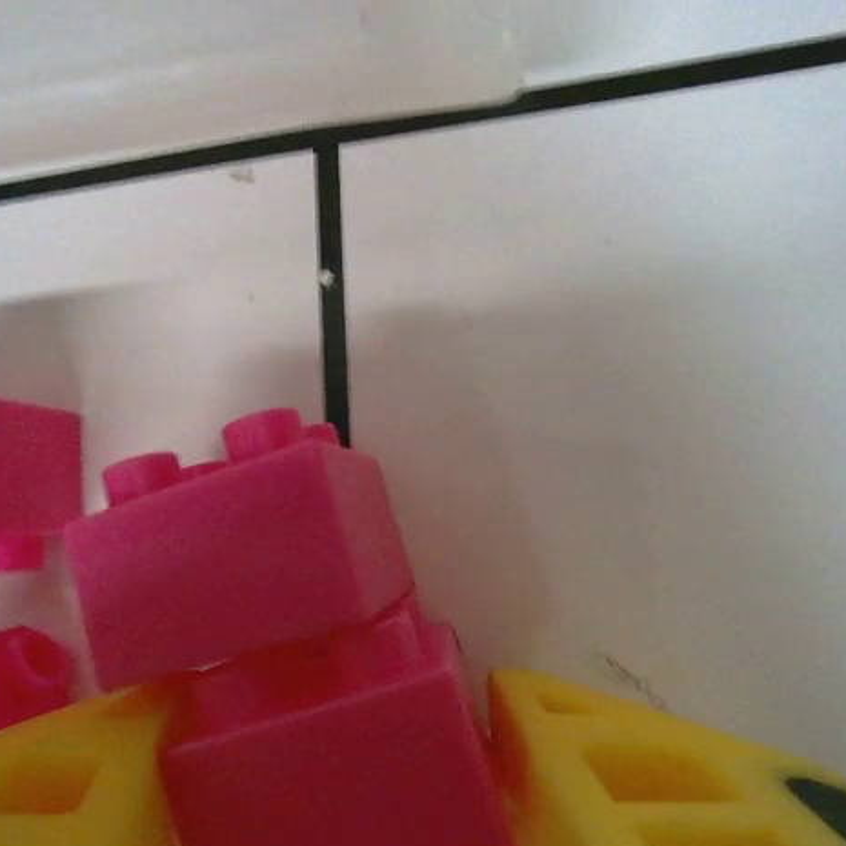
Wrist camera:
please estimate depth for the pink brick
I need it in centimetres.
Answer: From the look of it, the pink brick is 6.9 cm from the camera.
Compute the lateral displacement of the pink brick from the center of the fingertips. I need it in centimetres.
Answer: Taken left-right from the claw, the pink brick is located 0.2 cm to the left.
